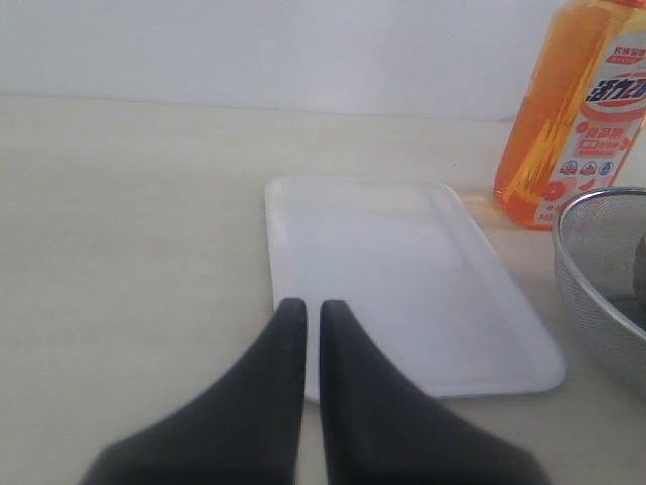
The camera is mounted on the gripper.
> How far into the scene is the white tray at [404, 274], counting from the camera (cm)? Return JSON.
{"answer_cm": 41.0}
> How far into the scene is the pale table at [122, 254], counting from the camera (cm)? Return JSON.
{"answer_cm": 40.1}
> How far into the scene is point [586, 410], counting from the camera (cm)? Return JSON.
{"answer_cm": 31.6}
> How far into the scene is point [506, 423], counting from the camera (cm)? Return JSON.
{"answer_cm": 30.4}
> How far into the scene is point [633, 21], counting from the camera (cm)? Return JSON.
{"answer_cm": 35.7}
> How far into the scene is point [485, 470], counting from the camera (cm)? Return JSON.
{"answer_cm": 5.2}
